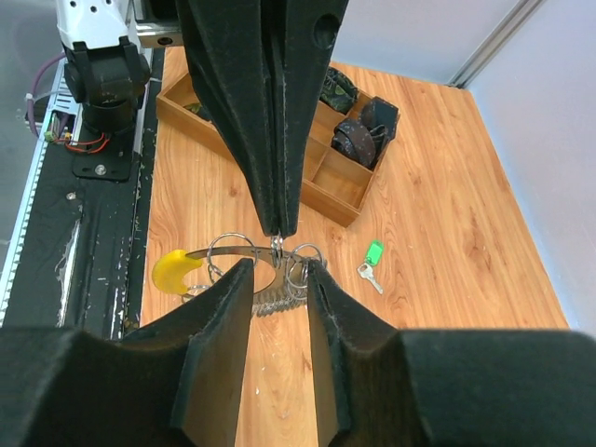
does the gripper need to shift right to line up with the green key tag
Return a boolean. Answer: true
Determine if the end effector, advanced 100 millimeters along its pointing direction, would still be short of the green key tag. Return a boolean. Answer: true
